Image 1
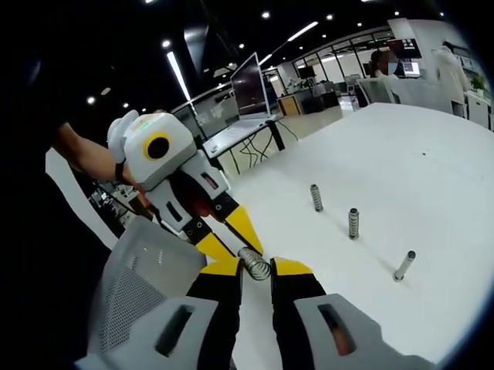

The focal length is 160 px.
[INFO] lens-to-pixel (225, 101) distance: 530 cm
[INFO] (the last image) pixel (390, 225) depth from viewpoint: 19 cm
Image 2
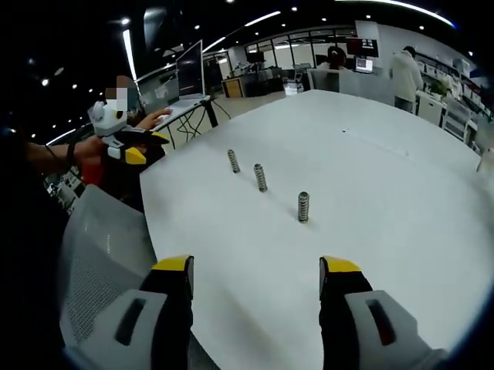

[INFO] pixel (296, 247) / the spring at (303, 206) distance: 6 cm
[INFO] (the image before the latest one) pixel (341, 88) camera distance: 416 cm
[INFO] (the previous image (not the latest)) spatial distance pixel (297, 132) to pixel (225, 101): 345 cm
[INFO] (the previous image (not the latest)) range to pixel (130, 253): 21 cm
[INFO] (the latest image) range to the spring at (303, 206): 23 cm
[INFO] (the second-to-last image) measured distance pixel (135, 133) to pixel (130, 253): 22 cm
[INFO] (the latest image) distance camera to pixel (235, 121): 69 cm
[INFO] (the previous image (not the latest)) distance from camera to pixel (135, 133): 11 cm
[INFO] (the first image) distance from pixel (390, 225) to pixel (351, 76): 600 cm
